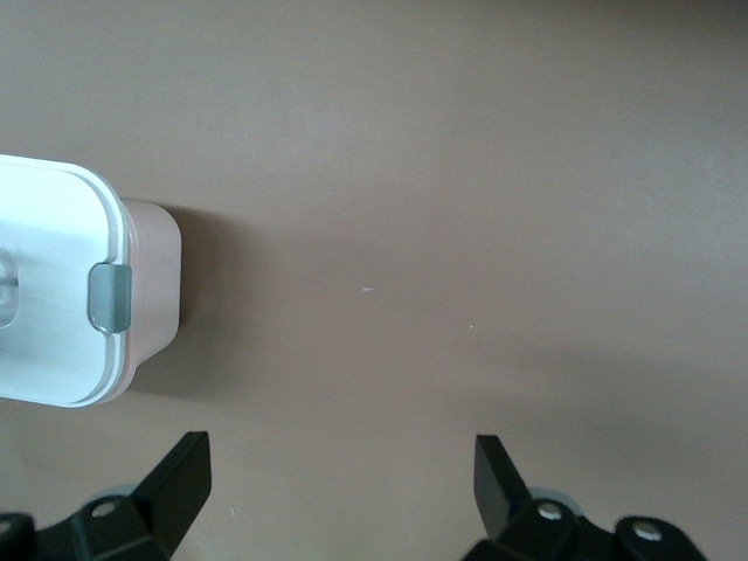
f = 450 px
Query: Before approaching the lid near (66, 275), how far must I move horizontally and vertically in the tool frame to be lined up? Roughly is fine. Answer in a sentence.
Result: In the gripper's own frame, pointing the fingers straight at the lid near (66, 275) calls for a shift of 30 centimeters left and 3 centimeters up.
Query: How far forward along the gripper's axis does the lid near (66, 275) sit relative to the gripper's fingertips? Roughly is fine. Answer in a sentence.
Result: Along the gripper's pointing direction, the lid near (66, 275) lies ahead of the fingertips by 29 centimeters.
